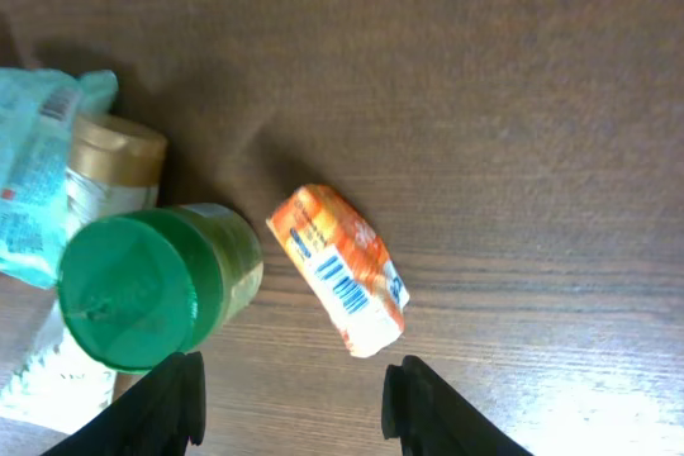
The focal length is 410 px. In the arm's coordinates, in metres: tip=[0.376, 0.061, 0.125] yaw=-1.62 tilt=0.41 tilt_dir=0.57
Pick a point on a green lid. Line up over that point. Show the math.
Green lid: pixel (126, 290)
Going straight down, the gripper lands at: (337, 291)
Gap right in the image ~ -0.082 m
Gap up in the image ~ 0.002 m
Image right, in the arm's axes = (cos(yaw), sin(yaw)) = (cos(-1.62), sin(-1.62)) = (-0.049, -0.999)
Image up, in the arm's axes = (-sin(yaw), cos(yaw)) = (0.999, -0.049)
Move = gap right * image right + gap up * image up = -0.082 * (-0.049, -0.999) + 0.002 * (0.999, -0.049) = (0.006, 0.082) m
Goal = tip + move = (0.376, 0.061) + (0.006, 0.082) = (0.382, 0.143) m
Length of the move = sqrt(0.006**2 + 0.082**2) = 0.082 m
Lined up before the move (within 0.02 m)? 0.082 >= 0.02, so no
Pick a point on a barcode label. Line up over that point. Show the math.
Barcode label: pixel (328, 267)
Going straight down, the gripper lands at: (337, 291)
Gap right in the image ~ -0.004 m
Gap up in the image ~ 0.010 m
Image right, in the arm's axes = (cos(yaw), sin(yaw)) = (cos(-1.62), sin(-1.62)) = (-0.049, -0.999)
Image up, in the arm's axes = (-sin(yaw), cos(yaw)) = (0.999, -0.049)
Move = gap right * image right + gap up * image up = -0.004 * (-0.049, -0.999) + 0.010 * (0.999, -0.049) = (0.010, 0.004) m
Goal = tip + move = (0.376, 0.061) + (0.010, 0.004) = (0.386, 0.065) m
Length of the move = sqrt(0.010**2 + 0.004**2) = 0.011 m
Lined up before the move (within 0.02 m)? 0.011 < 0.02, so yes
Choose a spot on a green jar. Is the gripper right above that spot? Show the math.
Green jar: pixel (160, 278)
Going straight down, the gripper lands at: (337, 291)
Gap right in the image ~ -0.066 m
Gap up in the image ~ 0.008 m
Image right, in the arm's axes = (cos(yaw), sin(yaw)) = (cos(-1.62), sin(-1.62)) = (-0.049, -0.999)
Image up, in the arm's axes = (-sin(yaw), cos(yaw)) = (0.999, -0.049)
Move = gap right * image right + gap up * image up = -0.066 * (-0.049, -0.999) + 0.008 * (0.999, -0.049) = (0.011, 0.066) m
Goal = tip + move = (0.376, 0.061) + (0.011, 0.066) = (0.387, 0.127) m
Length of the move = sqrt(0.011**2 + 0.066**2) = 0.067 m
Lined up (within 0.02 m)? 0.067 >= 0.02, so no
